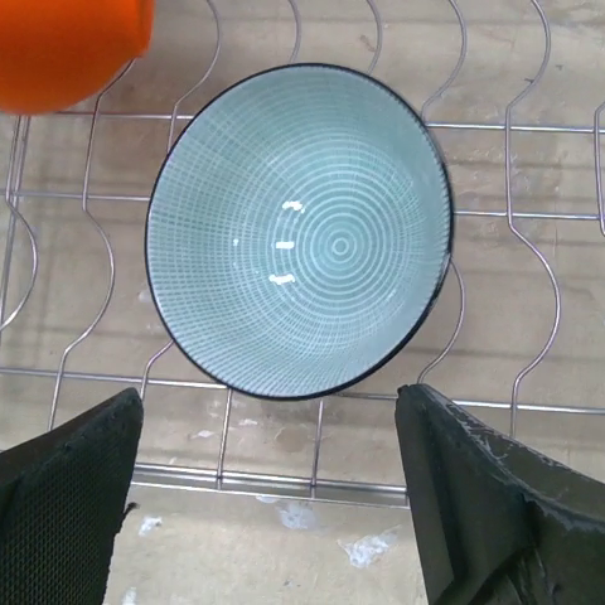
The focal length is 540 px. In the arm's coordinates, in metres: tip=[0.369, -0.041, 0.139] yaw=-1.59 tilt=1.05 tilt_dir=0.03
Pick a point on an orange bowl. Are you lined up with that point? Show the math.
Orange bowl: pixel (47, 49)
Spot straight below the gripper: (290, 405)
Offset right in the picture ≈ -0.092 m
Offset up in the picture ≈ 0.130 m
Picture right, in the arm's axes = (cos(yaw), sin(yaw)) = (cos(-1.59), sin(-1.59)) = (-0.019, -1.000)
Picture up, in the arm's axes = (-sin(yaw), cos(yaw)) = (1.000, -0.019)
Move = offset right × picture right + offset up × picture up = -0.092 × (-0.019, -1.000) + 0.130 × (1.000, -0.019) = (0.132, 0.090) m
New position = tip + move = (0.369, -0.041) + (0.132, 0.090) = (0.501, 0.049) m
Distance to move = √(0.132² + 0.090²) = 0.160 m
Lined up (within 0.02 m)? 0.160 ≥ 0.02, so no
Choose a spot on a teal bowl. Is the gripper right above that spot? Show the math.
Teal bowl: pixel (299, 223)
Spot straight below the gripper: (290, 405)
Offset right in the picture ≈ 0.002 m
Offset up in the picture ≈ 0.068 m
Picture right, in the arm's axes = (cos(yaw), sin(yaw)) = (cos(-1.59), sin(-1.59)) = (-0.019, -1.000)
Picture up, in the arm's axes = (-sin(yaw), cos(yaw)) = (1.000, -0.019)
Move = offset right × picture right + offset up × picture up = 0.002 × (-0.019, -1.000) + 0.068 × (1.000, -0.019) = (0.068, -0.003) m
New position = tip + move = (0.369, -0.041) + (0.068, -0.003) = (0.437, -0.044) m
Distance to move = √(0.068² + (-0.003)²) = 0.068 m
Lined up (within 0.02 m)? 0.068 ≥ 0.02, so no
